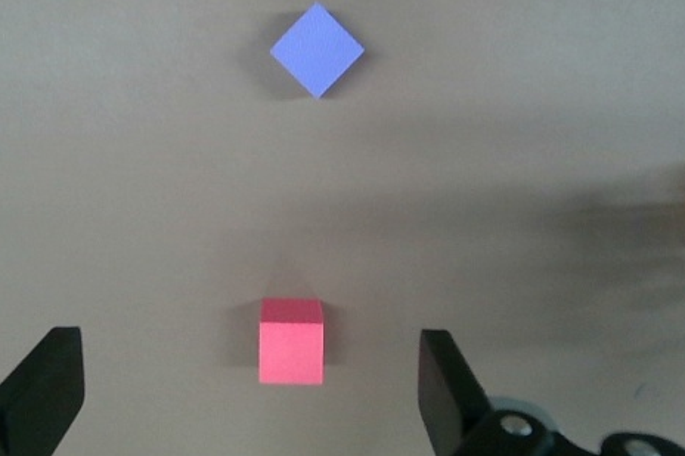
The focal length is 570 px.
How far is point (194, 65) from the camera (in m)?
0.561
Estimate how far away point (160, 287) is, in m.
0.588
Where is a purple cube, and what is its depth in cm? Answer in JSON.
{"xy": [315, 50], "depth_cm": 50.4}
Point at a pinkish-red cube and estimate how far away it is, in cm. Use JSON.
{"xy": [293, 341], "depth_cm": 53.5}
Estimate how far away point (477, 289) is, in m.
0.592
